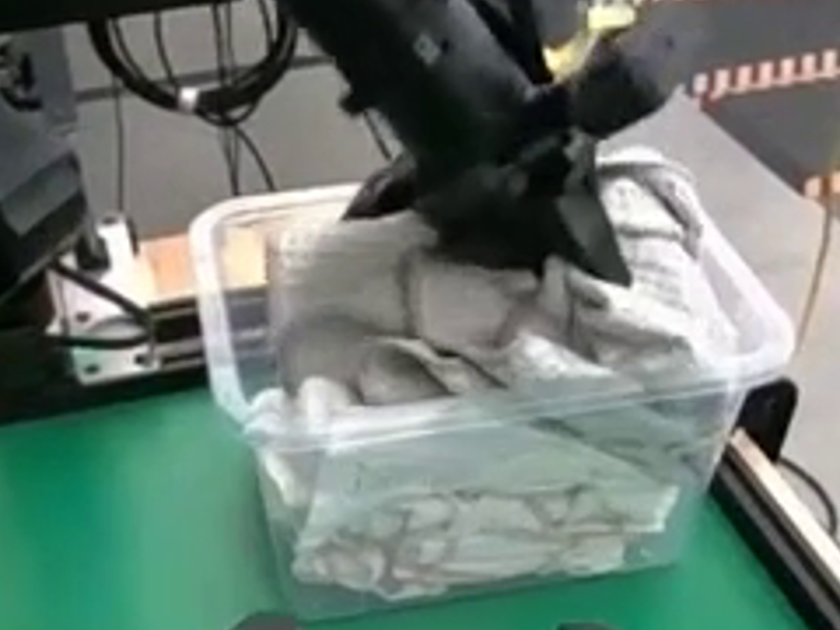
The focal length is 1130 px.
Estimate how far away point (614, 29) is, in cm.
41.3
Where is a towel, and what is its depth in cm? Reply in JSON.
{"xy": [491, 425], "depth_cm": 50.7}
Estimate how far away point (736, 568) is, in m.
0.60
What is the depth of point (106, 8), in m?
0.93
